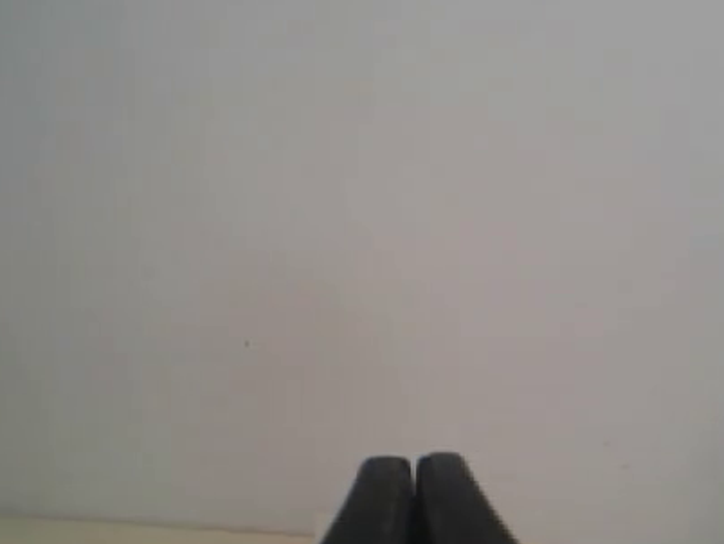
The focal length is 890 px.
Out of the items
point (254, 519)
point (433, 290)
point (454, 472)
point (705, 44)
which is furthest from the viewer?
point (254, 519)

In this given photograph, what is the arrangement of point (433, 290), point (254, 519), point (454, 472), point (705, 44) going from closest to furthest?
1. point (454, 472)
2. point (705, 44)
3. point (433, 290)
4. point (254, 519)

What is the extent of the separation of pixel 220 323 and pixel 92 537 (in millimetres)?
208

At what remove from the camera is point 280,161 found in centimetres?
68.3

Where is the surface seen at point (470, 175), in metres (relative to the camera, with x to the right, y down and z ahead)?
(0.081, -0.072, 0.659)

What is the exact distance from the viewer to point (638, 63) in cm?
62.3

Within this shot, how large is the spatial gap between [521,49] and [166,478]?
1.467ft

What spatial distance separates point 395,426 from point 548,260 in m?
0.179

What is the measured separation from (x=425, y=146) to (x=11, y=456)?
1.440 ft

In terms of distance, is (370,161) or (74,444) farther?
(74,444)

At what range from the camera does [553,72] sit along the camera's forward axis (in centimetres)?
63.4

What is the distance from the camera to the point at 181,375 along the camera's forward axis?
28.77 inches

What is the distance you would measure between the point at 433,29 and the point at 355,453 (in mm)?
335

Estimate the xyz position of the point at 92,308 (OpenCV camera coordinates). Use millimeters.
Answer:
(-218, 30, 733)

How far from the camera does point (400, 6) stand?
2.114 feet

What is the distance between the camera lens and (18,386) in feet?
2.486

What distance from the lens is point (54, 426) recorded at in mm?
759

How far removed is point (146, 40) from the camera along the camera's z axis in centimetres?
68.1

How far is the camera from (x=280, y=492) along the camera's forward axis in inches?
28.89

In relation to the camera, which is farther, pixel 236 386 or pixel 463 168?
pixel 236 386

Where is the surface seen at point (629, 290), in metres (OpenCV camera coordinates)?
(0.199, 0.014, 0.654)

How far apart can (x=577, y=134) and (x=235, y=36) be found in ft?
0.865
